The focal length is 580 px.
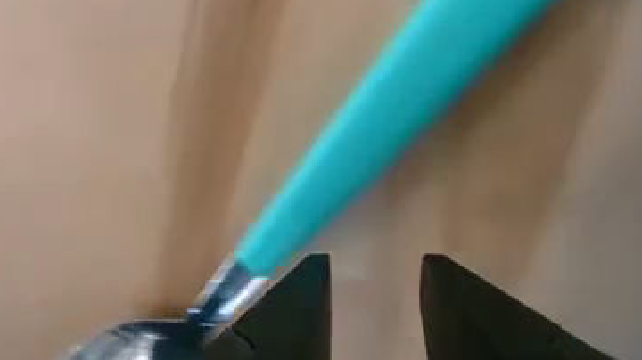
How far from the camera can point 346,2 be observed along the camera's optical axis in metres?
0.119

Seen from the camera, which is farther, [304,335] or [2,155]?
[2,155]

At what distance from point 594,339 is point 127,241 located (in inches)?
4.61

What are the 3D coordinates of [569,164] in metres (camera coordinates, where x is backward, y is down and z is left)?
(-0.128, -0.003, -0.055)

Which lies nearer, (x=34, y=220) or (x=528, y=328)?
(x=528, y=328)

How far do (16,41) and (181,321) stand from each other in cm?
7.4

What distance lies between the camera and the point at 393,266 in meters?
0.138

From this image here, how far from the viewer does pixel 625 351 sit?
0.143 m

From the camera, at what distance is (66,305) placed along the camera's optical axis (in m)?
0.145

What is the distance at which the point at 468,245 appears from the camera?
0.135m

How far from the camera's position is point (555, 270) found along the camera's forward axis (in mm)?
137

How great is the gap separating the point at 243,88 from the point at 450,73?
0.145 ft

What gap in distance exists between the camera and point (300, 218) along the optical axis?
0.123 metres

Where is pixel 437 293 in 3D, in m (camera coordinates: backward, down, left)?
(-0.091, 0.018, -0.018)

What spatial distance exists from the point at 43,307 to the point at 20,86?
5.6 centimetres

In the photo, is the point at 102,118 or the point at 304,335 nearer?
the point at 304,335

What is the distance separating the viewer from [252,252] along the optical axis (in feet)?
0.411

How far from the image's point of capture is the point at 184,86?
126 millimetres

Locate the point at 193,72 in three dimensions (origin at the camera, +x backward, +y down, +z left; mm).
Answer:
(-125, -23, 27)

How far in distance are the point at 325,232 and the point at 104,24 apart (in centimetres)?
6.7

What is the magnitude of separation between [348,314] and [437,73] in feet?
0.211
